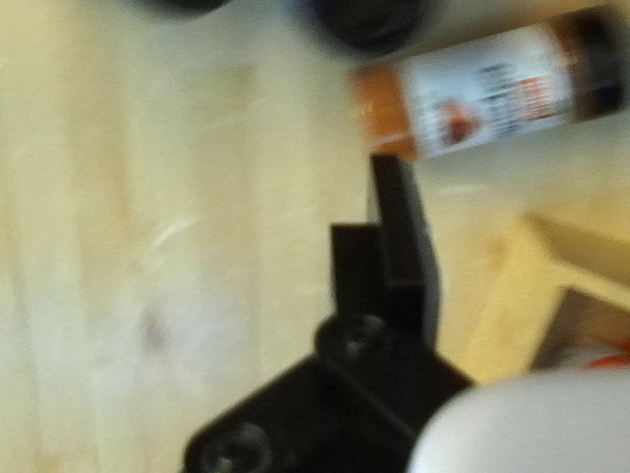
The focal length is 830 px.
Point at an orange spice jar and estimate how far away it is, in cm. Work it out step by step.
Location: (532, 80)
Opposite edges: (363, 120), (625, 54)
Size in pixels = sqrt((625 - 363)^2 + (120 - 54)^2) = 270 px
Actual size ≈ 10.5 cm
Distance from the camera = focal length * actual size / size in pixels = 830 * 10.5 / 270 = 32.3 cm
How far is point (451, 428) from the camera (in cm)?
8.8
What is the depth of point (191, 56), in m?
0.362
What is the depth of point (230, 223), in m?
0.388
